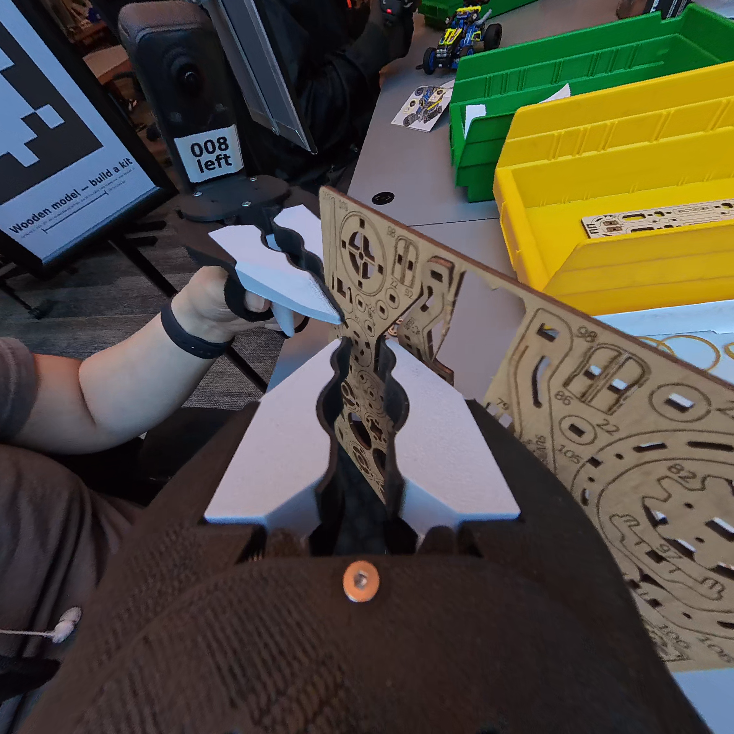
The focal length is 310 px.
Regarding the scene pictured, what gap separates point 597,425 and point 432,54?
915 mm

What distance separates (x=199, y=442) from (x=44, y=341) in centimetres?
206.2

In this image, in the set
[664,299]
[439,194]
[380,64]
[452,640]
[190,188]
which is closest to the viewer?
[452,640]

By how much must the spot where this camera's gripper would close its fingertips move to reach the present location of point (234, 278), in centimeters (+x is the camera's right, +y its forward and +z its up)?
(-7.2, 1.8, 3.6)

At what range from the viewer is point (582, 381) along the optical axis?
7.5cm

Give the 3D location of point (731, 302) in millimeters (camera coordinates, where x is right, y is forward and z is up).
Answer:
(264, 223, 47)

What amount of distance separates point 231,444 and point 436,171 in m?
0.534

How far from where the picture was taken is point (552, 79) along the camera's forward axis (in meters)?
0.445

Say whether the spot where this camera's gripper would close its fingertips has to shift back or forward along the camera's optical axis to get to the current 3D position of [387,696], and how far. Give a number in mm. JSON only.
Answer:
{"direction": "back", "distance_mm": 114}

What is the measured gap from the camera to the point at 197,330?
265mm

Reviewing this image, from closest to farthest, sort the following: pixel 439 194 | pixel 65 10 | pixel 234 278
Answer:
pixel 234 278 → pixel 439 194 → pixel 65 10

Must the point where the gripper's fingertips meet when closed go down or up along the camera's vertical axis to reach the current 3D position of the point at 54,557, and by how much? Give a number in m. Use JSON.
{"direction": "down", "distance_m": 0.168}

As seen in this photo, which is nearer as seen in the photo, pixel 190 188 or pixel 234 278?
pixel 234 278

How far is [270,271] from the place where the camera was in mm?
156

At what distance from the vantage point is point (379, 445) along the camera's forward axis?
0.171 metres

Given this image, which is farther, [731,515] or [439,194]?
[439,194]

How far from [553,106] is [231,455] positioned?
40.7cm

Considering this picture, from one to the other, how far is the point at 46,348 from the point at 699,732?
7.954ft

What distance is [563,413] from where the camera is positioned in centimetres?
8.2

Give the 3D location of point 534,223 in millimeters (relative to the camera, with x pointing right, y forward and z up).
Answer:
(193, 355, 166)

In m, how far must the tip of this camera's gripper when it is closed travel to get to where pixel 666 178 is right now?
0.418

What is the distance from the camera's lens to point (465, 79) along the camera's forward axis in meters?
0.457

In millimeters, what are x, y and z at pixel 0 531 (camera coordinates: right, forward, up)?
(-273, 230, -123)

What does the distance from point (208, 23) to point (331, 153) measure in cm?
72.3

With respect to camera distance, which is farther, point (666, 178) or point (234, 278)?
point (666, 178)

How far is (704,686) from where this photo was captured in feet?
0.507

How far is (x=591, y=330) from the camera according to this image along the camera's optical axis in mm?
70
